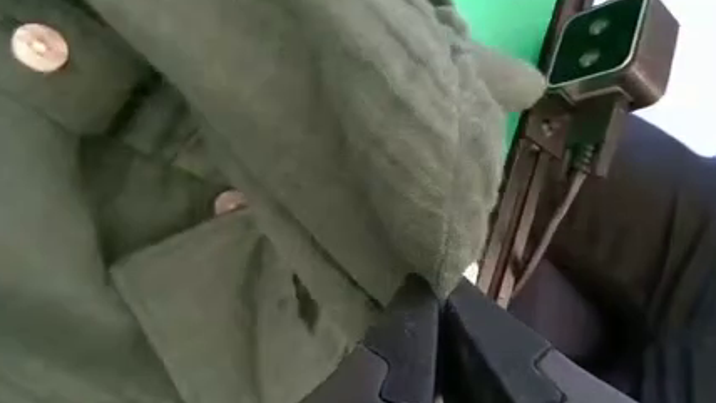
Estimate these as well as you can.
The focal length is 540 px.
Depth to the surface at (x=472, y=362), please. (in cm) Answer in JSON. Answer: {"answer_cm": 7.4}
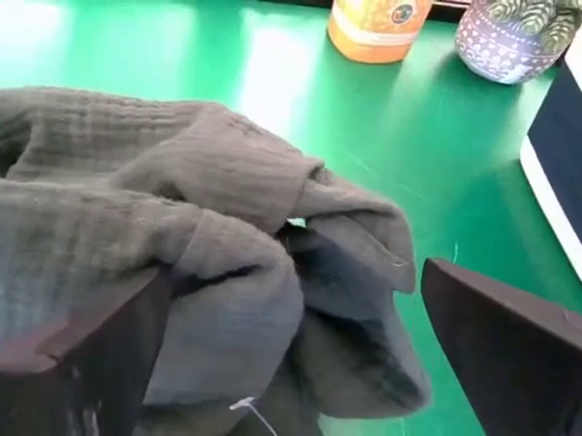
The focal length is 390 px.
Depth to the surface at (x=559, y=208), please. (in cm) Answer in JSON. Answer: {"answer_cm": 29.7}
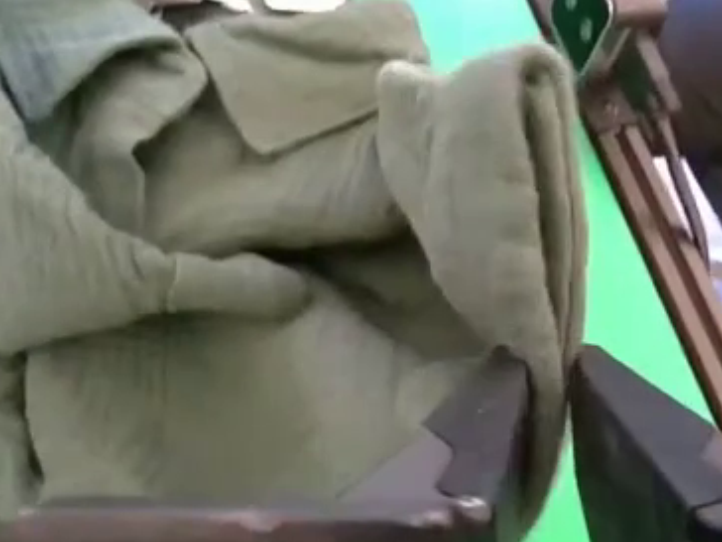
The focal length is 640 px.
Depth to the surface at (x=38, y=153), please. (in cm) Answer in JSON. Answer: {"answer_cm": 18.5}
